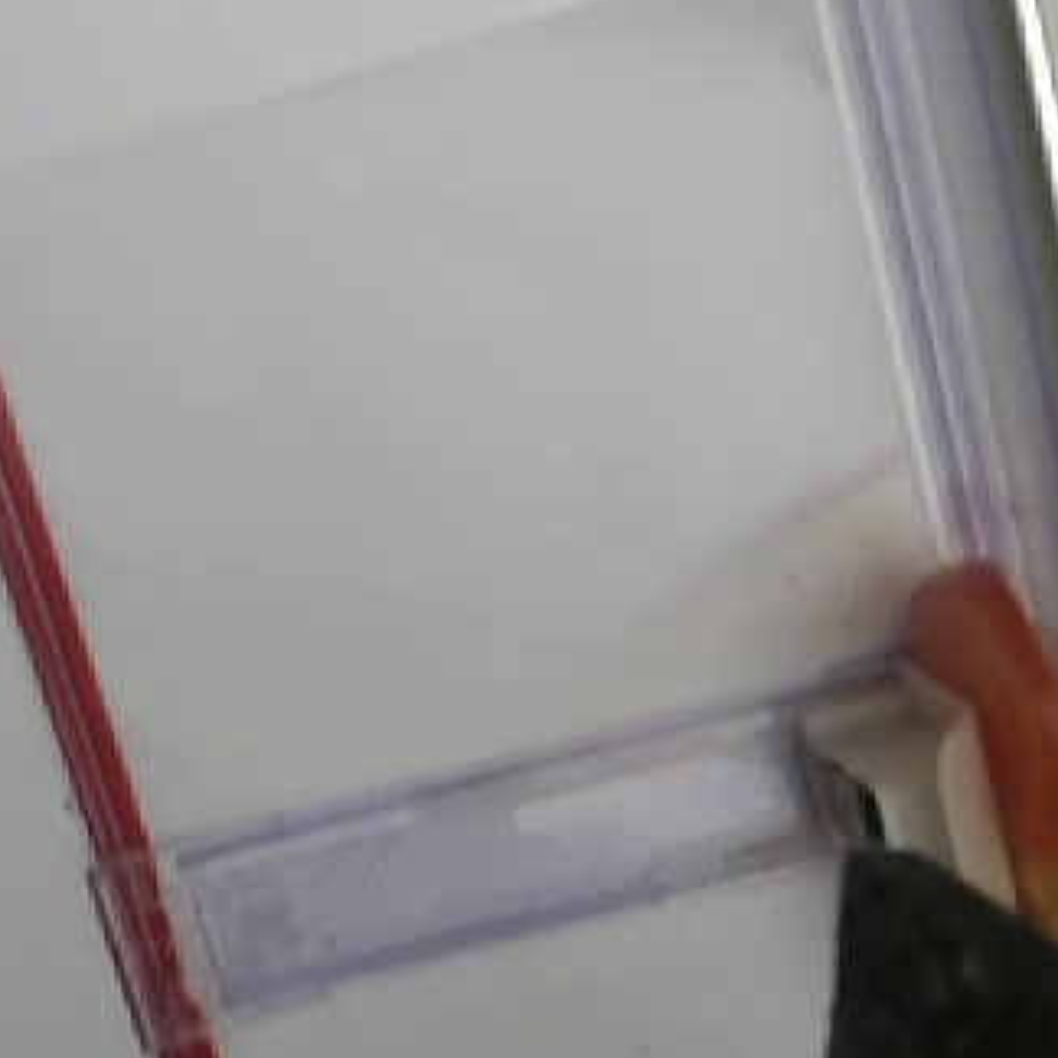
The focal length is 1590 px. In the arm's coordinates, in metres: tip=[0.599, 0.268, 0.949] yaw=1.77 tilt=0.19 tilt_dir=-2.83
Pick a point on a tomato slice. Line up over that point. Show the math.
Tomato slice: at (974, 644)
Where the gripper would land: (380, 582)
Gap right in the picture ≈ 0.089 m
Gap up in the picture ≈ -0.002 m
Picture right, in the arm's axes = (cos(yaw), sin(yaw)) = (cos(1.77), sin(1.77)) = (-0.198, 0.980)
Picture up, in the arm's axes = (-sin(yaw), cos(yaw)) = (-0.980, -0.198)
Move = gap right × picture right + gap up × picture up = 0.089 × (-0.198, 0.980) + (-0.002) × (-0.980, -0.198) = (-0.016, 0.088) m
New position = tip + move = (0.599, 0.268) + (-0.016, 0.088) = (0.583, 0.356) m
Length of the move = √((-0.016)² + 0.088²) = 0.089 m
Lined up before moving (within 0.02 m)? 0.089 ≥ 0.02, so no
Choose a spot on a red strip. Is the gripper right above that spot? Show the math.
Red strip: at (53, 648)
Where the gripper would land: (380, 582)
Gap right in the picture ≈ -0.061 m
Gap up in the picture ≈ -0.012 m
Picture right, in the arm's axes = (cos(yaw), sin(yaw)) = (cos(1.77), sin(1.77)) = (-0.198, 0.980)
Picture up, in the arm's axes = (-sin(yaw), cos(yaw)) = (-0.980, -0.198)
Move = gap right × picture right + gap up × picture up = -0.061 × (-0.198, 0.980) + (-0.012) × (-0.980, -0.198) = (0.024, -0.057) m
New position = tip + move = (0.599, 0.268) + (0.024, -0.057) = (0.623, 0.211) m
Length of the move = √(0.024² + (-0.057)²) = 0.062 m
Lined up (within 0.02 m)? 0.062 ≥ 0.02, so no
